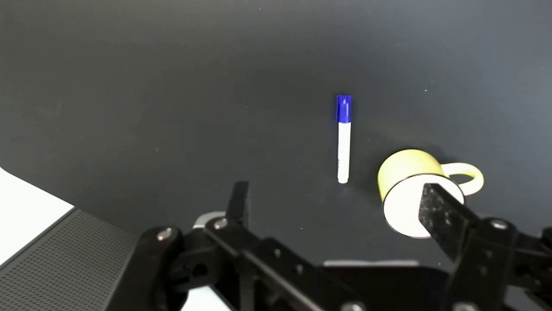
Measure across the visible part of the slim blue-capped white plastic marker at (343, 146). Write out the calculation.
Actual span ~ 13.3 cm
Edges: (343, 94), (343, 183)
Span in the image = 183 - 94 = 89 px
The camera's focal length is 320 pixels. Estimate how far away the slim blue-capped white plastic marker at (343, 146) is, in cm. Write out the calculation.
Distance = focal length * actual span / span in the image = 320 * 13.3 / 89 = 47.8 cm
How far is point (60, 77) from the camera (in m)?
0.483
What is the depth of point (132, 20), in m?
0.430
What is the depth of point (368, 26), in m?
0.391
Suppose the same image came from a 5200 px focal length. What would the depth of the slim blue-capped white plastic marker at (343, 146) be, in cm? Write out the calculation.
Distance = focal length * actual span / span in the image = 5200 * 13.3 / 89 = 777.1 cm
